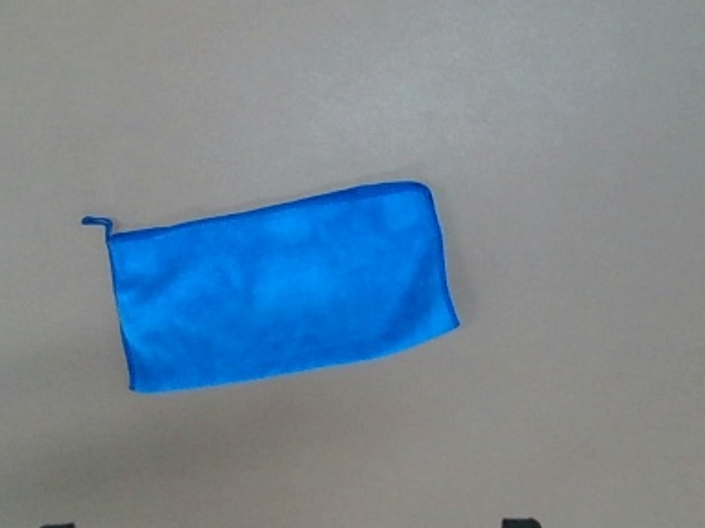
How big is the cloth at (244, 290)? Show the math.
True size ≈ 29.5 cm
Edges: (117, 305), (443, 267)
Apparent size = √((443 − 117)² + (305 − 267)²) = 328 px
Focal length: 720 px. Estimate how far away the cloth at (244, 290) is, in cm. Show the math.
Depth = focal length × true size / apparent size = 720 × 29.5 / 328 = 64.8 cm
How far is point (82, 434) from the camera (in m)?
0.658
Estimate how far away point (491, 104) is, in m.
0.619
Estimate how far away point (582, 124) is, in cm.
62.0
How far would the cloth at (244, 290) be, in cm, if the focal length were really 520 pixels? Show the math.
Depth = focal length × true size / apparent size = 520 × 29.5 / 328 = 46.8 cm
